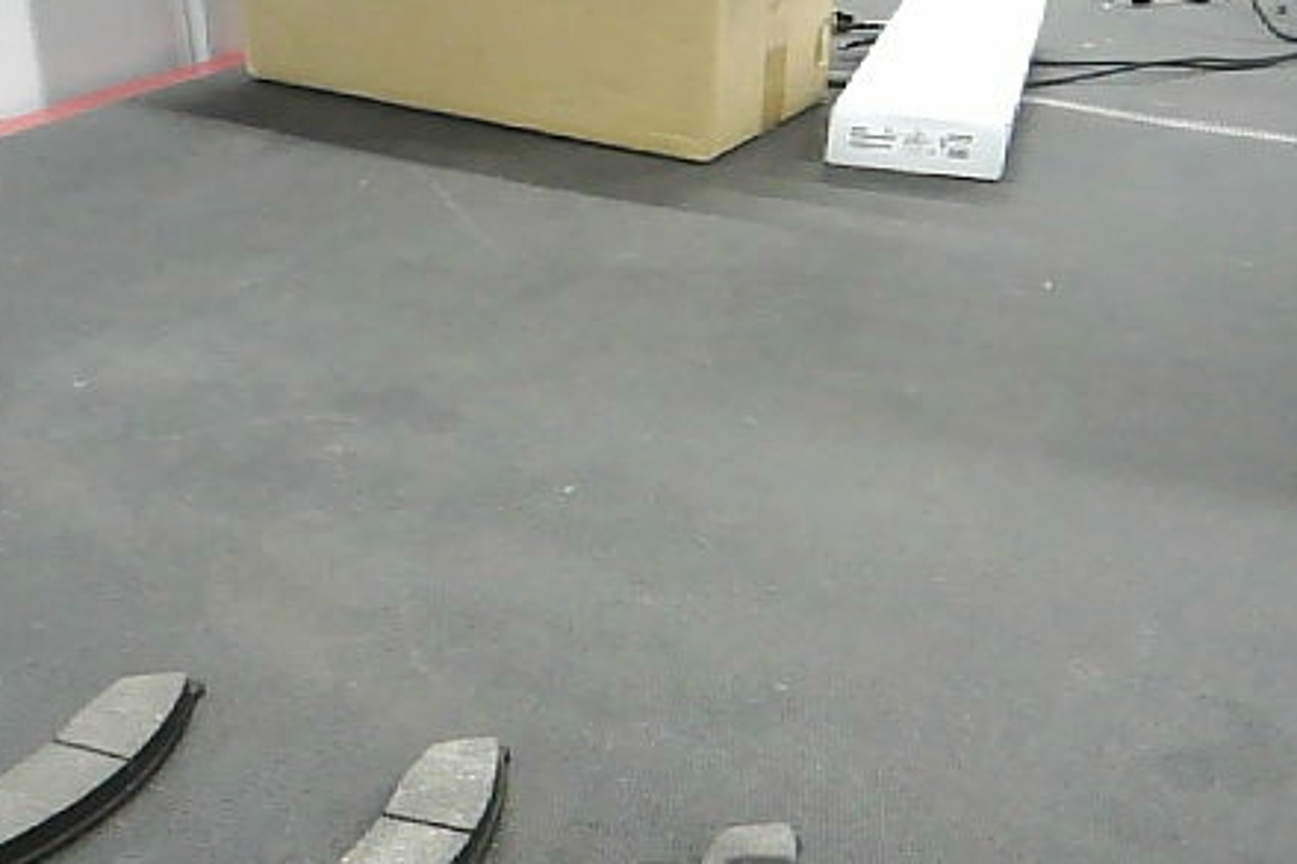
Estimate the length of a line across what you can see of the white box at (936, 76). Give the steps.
Actual size ≈ 13.6 cm
Opposite edges: (858, 69), (1022, 85)
Size in the image = √((1022 - 858)² + (85 - 69)²) = 165 px
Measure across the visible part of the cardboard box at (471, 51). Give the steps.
Actual size ≈ 50.2 cm
Opposite edges: (249, 51), (826, 51)
Size in the image = 826 - 249 = 577 px
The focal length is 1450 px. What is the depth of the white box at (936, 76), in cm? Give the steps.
Distance from the camera = focal length · actual size / size in the image = 1450 · 13.6 / 165 = 119.5 cm
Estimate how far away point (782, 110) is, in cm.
124.5
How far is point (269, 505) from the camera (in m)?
0.67
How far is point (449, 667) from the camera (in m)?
0.57
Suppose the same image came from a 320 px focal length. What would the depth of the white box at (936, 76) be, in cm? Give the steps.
Distance from the camera = focal length · actual size / size in the image = 320 · 13.6 / 165 = 26.4 cm
